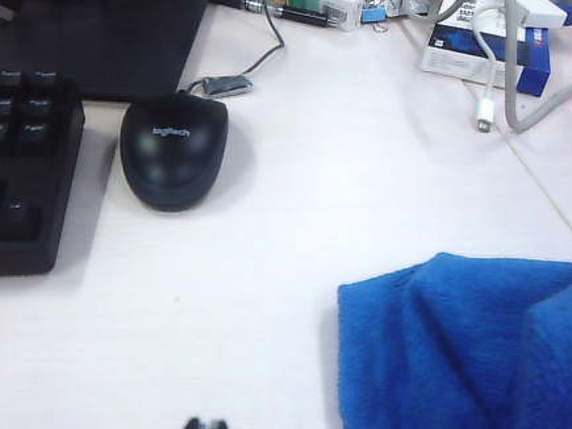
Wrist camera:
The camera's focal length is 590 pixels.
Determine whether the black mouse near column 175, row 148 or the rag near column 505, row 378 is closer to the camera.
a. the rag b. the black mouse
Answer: a
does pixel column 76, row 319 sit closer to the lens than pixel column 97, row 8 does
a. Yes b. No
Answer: a
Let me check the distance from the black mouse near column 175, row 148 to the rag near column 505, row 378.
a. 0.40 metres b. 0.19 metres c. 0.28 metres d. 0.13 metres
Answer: b
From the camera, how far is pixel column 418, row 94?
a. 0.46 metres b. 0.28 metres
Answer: a
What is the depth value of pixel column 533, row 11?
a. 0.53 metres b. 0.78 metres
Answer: a
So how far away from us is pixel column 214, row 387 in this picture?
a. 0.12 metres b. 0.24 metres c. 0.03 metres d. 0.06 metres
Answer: b
